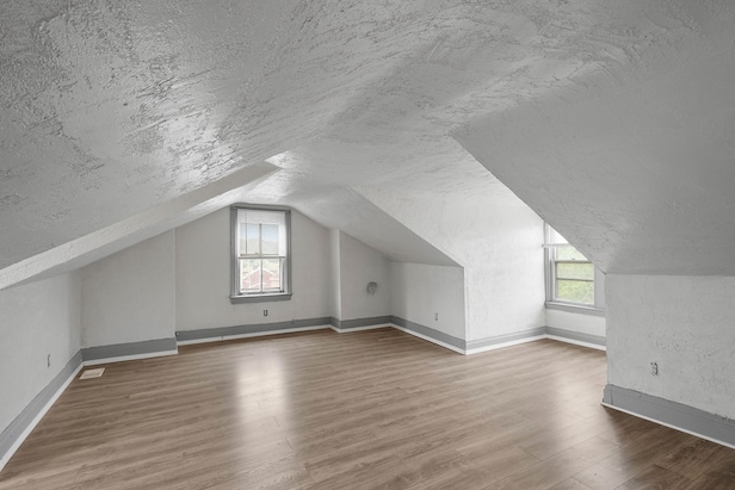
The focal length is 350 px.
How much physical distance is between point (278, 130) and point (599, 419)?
3346 mm

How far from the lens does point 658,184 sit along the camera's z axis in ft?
6.48

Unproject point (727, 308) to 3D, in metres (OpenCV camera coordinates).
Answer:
(2.57, 0.45, 2.53)

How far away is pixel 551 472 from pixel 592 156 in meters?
1.97

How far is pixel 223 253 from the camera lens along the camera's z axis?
19.3 feet

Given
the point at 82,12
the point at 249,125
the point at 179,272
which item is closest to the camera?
the point at 82,12

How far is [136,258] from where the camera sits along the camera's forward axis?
189 inches

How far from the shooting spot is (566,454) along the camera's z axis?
2.44 m

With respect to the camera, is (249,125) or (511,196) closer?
(249,125)

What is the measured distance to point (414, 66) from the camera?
4.75 ft

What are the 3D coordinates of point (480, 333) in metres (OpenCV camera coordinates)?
(1.58, 1.24, 4.96)

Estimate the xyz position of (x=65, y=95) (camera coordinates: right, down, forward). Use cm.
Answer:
(-54, -26, 63)

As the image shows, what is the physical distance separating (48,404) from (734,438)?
222 inches

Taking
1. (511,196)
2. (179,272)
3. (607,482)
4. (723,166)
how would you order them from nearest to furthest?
(723,166) < (607,482) < (511,196) < (179,272)

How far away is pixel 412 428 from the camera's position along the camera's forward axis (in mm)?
2848

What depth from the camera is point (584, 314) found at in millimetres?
5072

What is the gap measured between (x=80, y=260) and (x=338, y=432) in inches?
113

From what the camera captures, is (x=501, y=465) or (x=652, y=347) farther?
(x=652, y=347)

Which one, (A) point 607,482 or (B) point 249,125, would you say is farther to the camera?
(A) point 607,482

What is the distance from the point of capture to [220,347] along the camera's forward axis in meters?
5.36

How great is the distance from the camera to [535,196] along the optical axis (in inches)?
102

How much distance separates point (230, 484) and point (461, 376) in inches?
104

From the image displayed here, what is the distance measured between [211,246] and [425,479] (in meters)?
4.84
